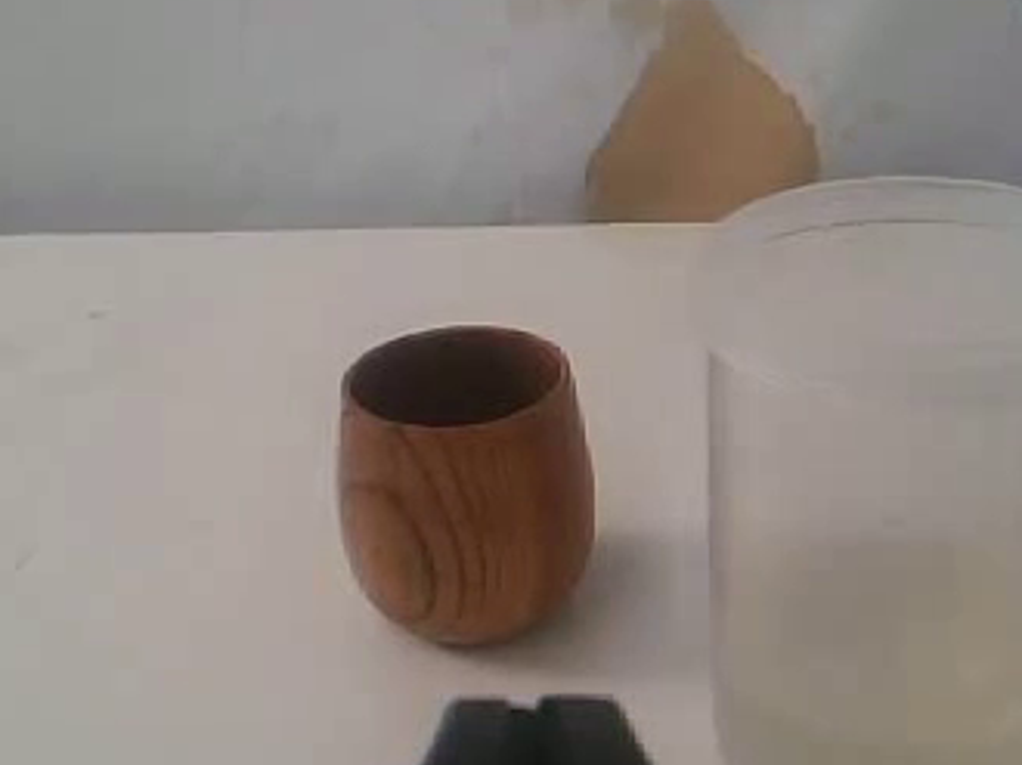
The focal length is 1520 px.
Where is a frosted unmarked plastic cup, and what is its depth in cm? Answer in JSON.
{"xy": [905, 521], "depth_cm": 31.9}
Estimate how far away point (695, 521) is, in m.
0.489
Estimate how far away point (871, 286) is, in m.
0.326
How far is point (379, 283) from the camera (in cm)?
66.8
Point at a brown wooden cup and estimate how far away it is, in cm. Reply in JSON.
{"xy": [466, 487], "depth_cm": 40.3}
